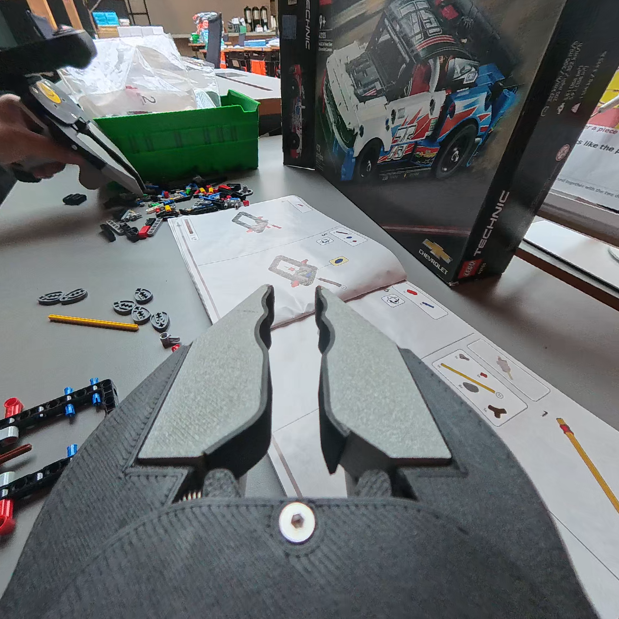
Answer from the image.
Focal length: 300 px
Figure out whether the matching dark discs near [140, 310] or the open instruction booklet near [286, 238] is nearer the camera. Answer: It looks like the matching dark discs is nearer.
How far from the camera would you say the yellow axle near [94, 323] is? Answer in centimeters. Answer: It's 25.4 cm away.
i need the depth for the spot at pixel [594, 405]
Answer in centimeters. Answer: Somewhere near 20.8 cm.
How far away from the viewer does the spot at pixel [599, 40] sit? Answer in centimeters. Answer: The depth is 19.4 cm.
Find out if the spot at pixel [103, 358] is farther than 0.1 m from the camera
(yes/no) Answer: Yes
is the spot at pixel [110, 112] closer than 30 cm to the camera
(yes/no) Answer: No
